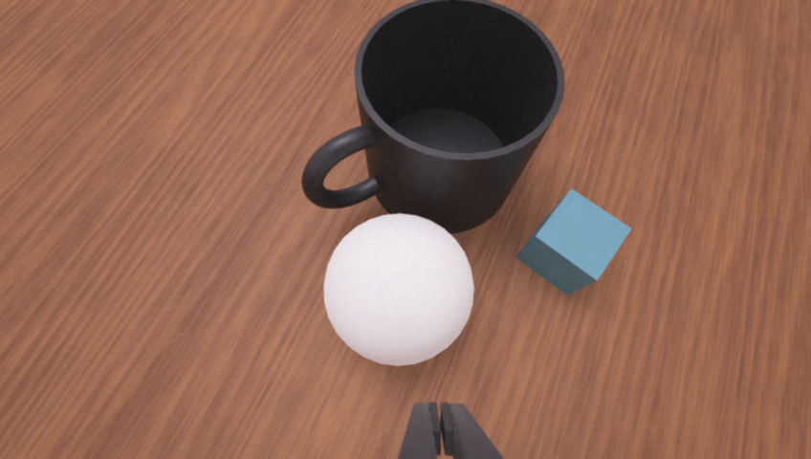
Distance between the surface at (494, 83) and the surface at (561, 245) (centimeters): 9.7
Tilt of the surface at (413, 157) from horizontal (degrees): 90
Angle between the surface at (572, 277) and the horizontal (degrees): 90
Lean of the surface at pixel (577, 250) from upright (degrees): 90
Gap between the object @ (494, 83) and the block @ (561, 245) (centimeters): 2.4
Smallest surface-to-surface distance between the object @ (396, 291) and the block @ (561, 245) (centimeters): 3.7
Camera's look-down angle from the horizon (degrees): 68
